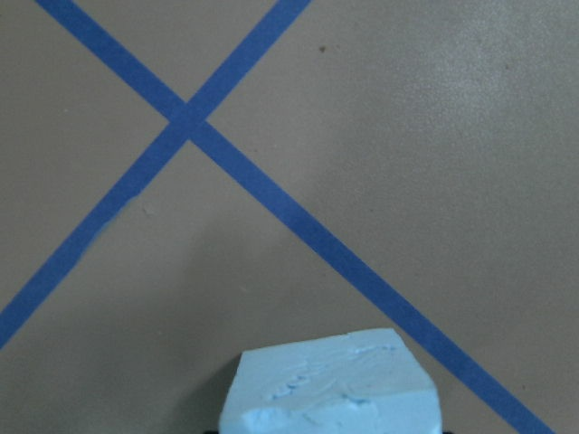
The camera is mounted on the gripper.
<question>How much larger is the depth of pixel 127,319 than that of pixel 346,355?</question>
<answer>0.023 m</answer>
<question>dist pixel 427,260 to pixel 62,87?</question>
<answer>0.161 m</answer>
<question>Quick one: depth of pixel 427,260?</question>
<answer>0.169 m</answer>
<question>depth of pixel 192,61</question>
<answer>0.165 m</answer>
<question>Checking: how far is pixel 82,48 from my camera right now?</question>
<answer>0.165 m</answer>
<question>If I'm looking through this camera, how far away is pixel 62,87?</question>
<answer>0.165 m</answer>
